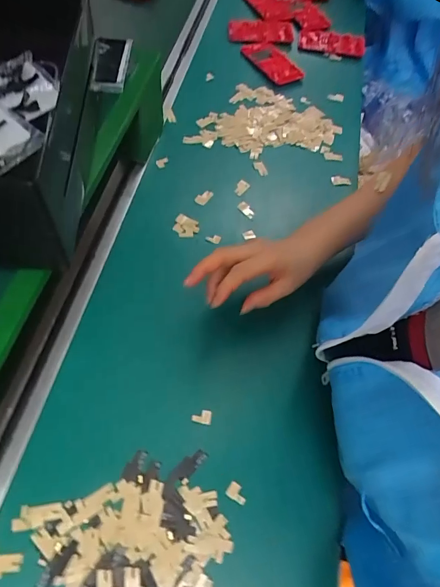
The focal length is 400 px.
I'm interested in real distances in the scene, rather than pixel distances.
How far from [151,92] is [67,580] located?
1.770 feet

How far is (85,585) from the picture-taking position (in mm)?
327

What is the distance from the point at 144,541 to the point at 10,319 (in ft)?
0.722

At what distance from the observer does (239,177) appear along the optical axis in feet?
1.890

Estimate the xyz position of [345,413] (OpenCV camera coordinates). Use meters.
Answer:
(0.101, 0.097, 0.323)

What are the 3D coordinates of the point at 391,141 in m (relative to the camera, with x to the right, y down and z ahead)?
(0.394, -0.348, 0.921)

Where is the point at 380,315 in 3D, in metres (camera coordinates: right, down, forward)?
(0.109, 0.015, 0.273)

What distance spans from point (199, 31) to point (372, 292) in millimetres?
661

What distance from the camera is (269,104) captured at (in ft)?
2.155

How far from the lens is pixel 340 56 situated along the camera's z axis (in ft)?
2.413

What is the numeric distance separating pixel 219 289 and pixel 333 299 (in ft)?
0.380

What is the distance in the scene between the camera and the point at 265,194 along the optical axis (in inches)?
22.23

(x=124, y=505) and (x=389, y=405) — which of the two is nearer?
(x=389, y=405)

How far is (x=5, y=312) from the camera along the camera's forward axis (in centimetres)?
32.9

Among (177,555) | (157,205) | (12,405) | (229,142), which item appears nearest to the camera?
(177,555)

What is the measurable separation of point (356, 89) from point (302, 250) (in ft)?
1.398

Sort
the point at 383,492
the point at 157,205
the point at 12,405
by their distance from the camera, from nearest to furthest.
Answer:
the point at 383,492, the point at 12,405, the point at 157,205

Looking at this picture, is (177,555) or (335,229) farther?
(335,229)

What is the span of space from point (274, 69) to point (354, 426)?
615 mm

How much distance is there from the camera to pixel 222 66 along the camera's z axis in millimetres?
756

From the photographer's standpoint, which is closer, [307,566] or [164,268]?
[307,566]

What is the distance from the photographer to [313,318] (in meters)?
0.472

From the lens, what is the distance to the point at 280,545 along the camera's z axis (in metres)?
0.358
